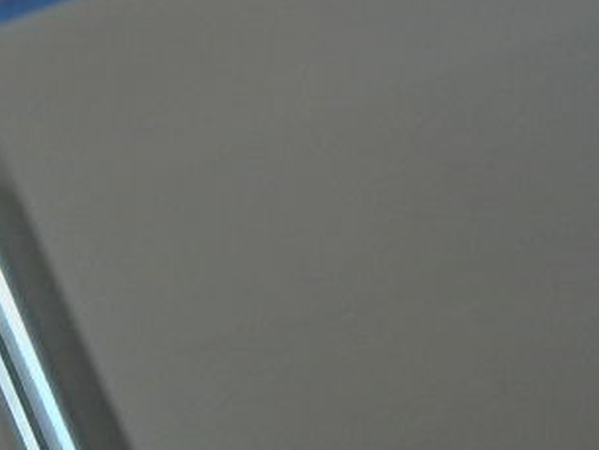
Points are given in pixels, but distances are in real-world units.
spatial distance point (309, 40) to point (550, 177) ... 10.9 centimetres.
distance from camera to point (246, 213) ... 36.1 centimetres.
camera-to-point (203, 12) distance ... 35.4 centimetres.
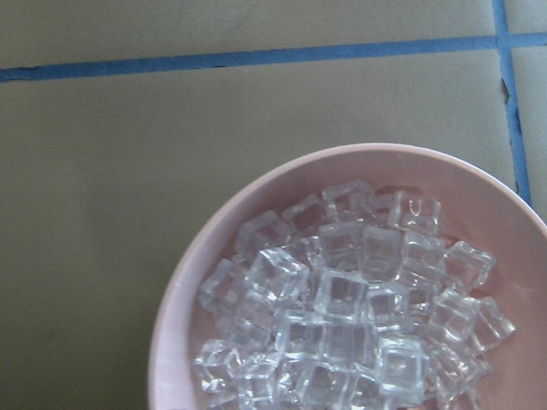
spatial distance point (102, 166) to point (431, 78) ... 24.0 centimetres.
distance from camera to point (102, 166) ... 26.4 centimetres.
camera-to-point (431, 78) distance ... 28.9 centimetres.
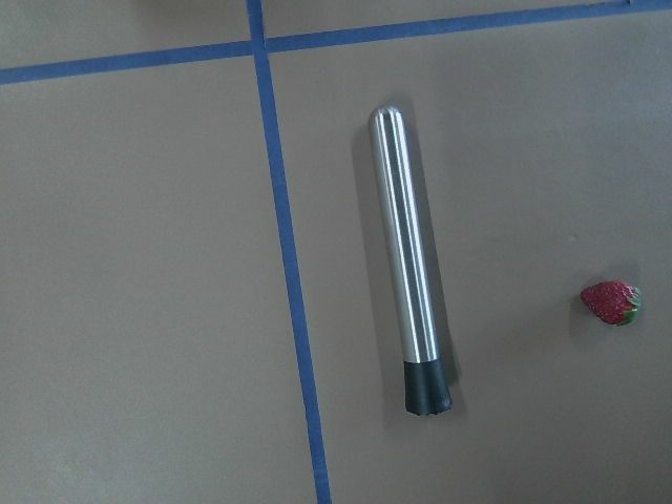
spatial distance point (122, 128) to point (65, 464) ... 23.4 centimetres.
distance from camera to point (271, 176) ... 33.6 centimetres.
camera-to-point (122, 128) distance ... 32.8 centimetres.
